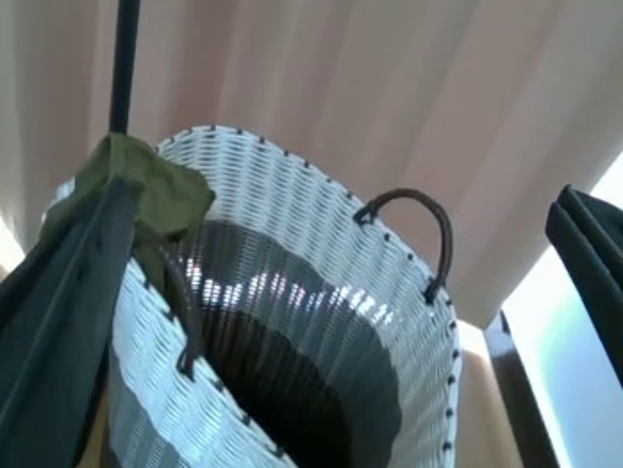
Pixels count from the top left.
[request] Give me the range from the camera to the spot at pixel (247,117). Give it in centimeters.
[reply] 96.7
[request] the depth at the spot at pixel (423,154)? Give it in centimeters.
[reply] 107.8
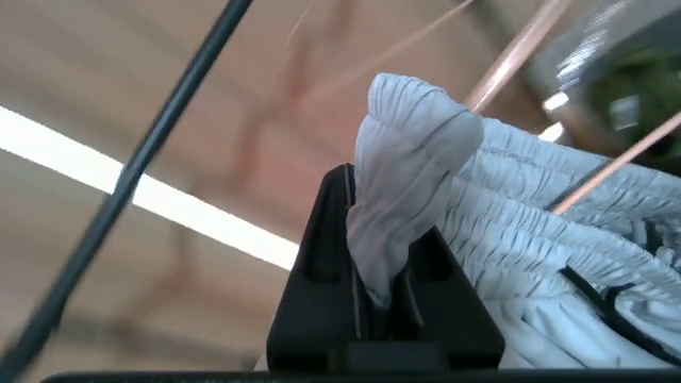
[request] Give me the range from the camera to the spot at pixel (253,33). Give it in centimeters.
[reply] 61.6
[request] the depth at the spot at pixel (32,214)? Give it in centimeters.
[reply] 51.8
